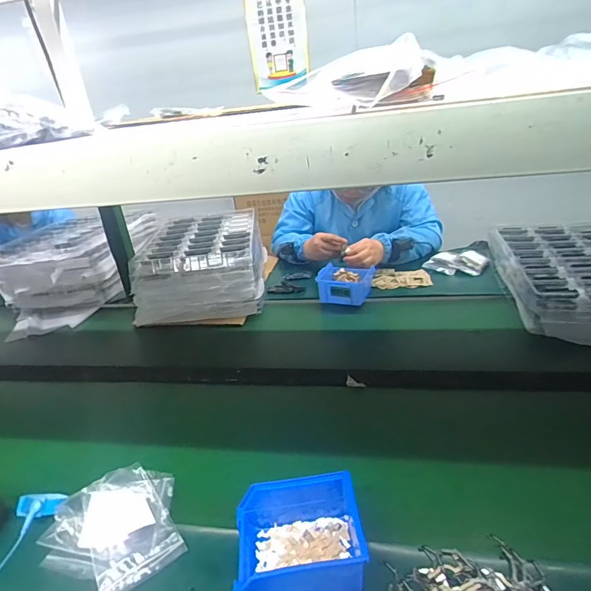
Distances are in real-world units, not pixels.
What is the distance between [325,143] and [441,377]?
1.882 ft

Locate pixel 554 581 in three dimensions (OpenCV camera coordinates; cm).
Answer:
(26.6, 29.4, 43.5)

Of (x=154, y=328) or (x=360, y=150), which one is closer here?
(x=360, y=150)

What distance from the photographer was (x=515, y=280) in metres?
0.964

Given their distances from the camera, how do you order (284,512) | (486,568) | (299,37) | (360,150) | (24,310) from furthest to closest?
(299,37)
(24,310)
(284,512)
(486,568)
(360,150)

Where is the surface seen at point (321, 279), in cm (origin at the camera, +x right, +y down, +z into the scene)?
(6.2, -3.9, 102.5)

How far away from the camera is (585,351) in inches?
31.62

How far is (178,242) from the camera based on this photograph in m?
1.151

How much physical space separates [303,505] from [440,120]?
45.3 cm

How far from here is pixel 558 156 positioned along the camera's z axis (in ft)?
1.104

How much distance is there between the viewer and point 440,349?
883 mm

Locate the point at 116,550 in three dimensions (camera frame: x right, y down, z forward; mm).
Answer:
(-215, 305, 507)

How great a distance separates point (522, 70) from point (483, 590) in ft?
2.031

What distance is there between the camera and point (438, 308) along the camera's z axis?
0.985m

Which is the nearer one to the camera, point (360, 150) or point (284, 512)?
point (360, 150)

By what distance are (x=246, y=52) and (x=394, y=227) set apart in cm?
130.5

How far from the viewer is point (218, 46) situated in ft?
6.438

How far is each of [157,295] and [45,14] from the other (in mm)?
633

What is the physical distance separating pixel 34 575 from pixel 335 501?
14.46 inches

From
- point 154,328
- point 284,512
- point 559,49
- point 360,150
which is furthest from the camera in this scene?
point 154,328

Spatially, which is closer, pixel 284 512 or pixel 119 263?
pixel 284 512

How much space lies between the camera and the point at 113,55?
1.942m

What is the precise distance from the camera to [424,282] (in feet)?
3.503
